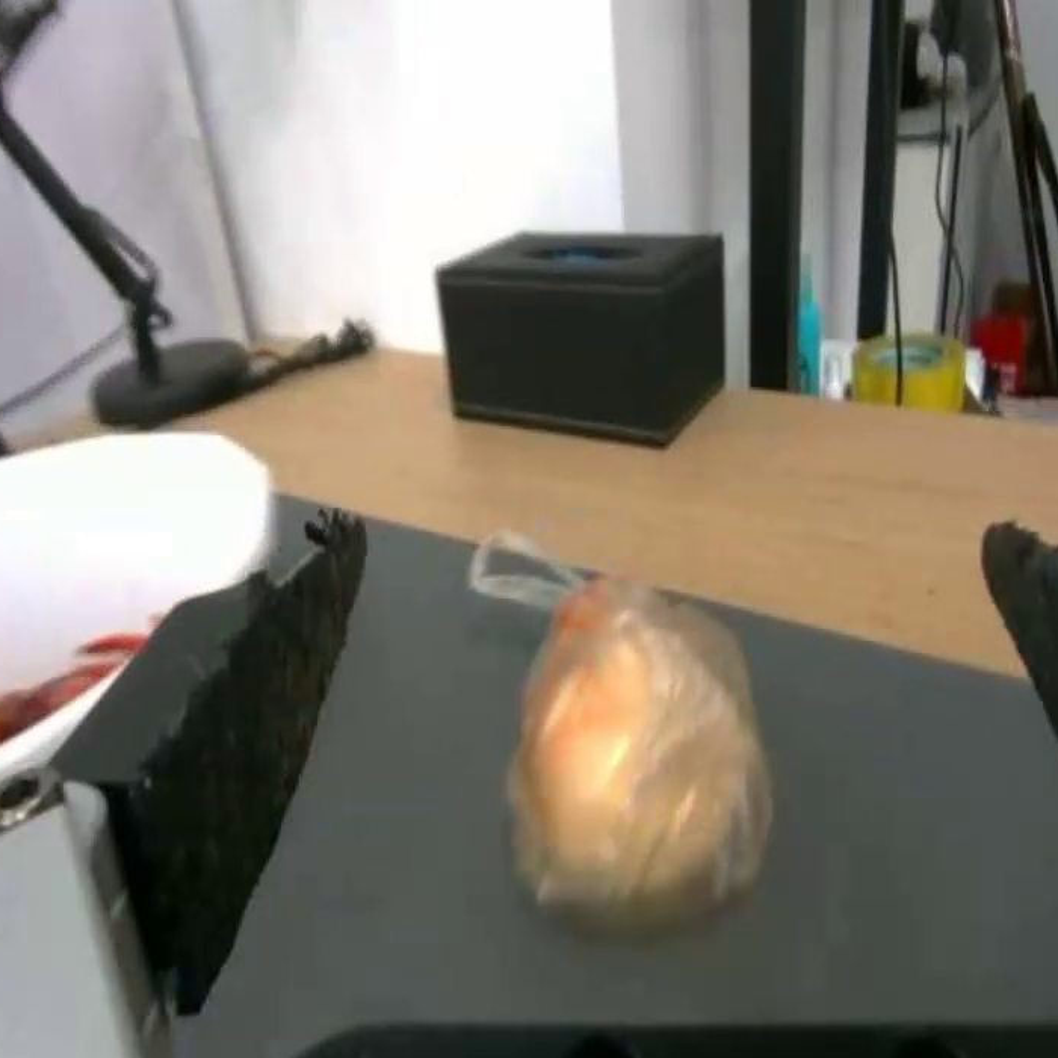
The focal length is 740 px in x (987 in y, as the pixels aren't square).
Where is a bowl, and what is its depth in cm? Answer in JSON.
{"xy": [26, 556], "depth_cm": 34.5}
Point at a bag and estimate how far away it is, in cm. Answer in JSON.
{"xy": [640, 776], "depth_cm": 23.3}
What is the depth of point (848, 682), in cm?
32.7
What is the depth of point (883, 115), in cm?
110.8
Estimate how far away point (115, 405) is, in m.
0.694
